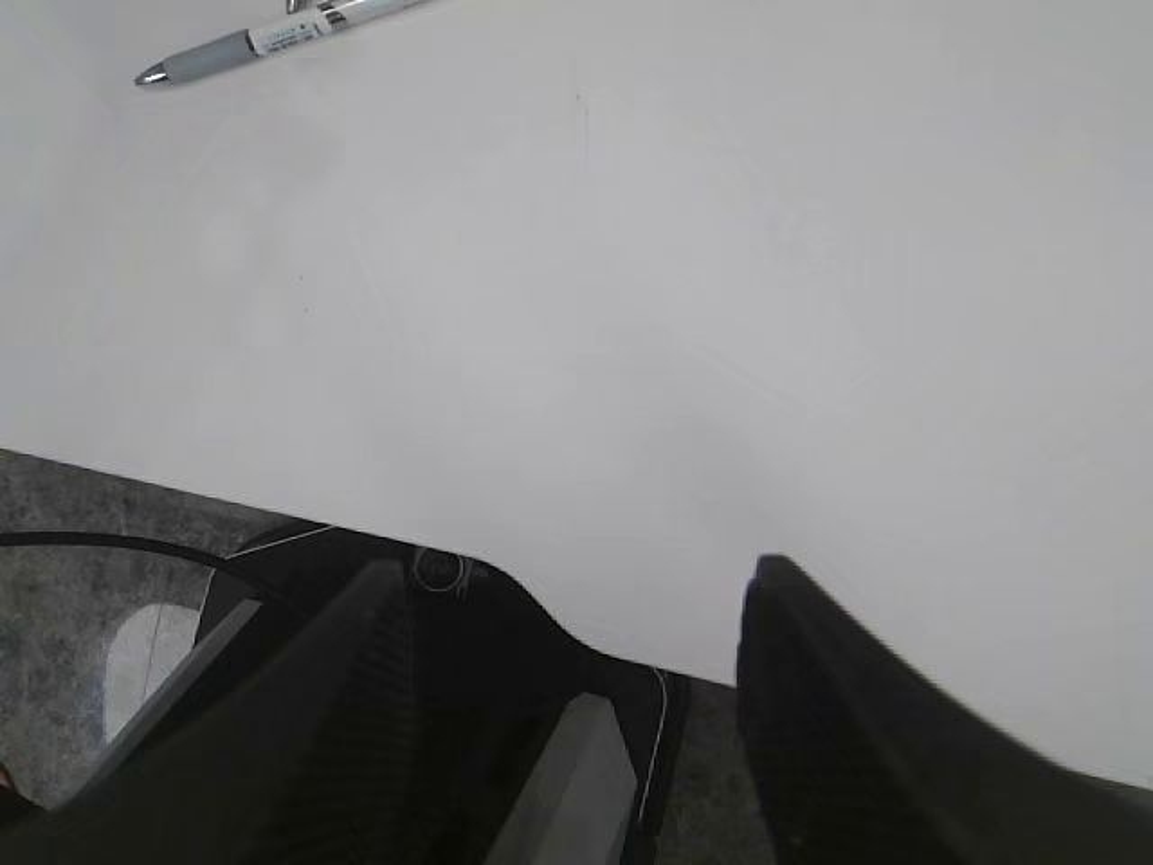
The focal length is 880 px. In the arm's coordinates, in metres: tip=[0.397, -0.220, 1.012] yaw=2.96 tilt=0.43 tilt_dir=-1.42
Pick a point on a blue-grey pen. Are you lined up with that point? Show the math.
Blue-grey pen: pixel (235, 45)
Where the gripper would land: (646, 447)
Offset right in the image ≈ -0.174 m
Offset up in the image ≈ 0.169 m
Image right, in the arm's axes = (cos(yaw), sin(yaw)) = (cos(2.96), sin(2.96)) = (-0.984, 0.181)
Image up, in the arm's axes = (-sin(yaw), cos(yaw)) = (-0.181, -0.984)
Move = offset right × image right + offset up × image up = -0.174 × (-0.984, 0.181) + 0.169 × (-0.181, -0.984) = (0.141, -0.198) m
Target = tip + move = (0.397, -0.220) + (0.141, -0.198) = (0.538, -0.418) m
Length of the move = √(0.141² + (-0.198)²) = 0.243 m
Lined up (within 0.02 m)? 0.243 ≥ 0.02, so no
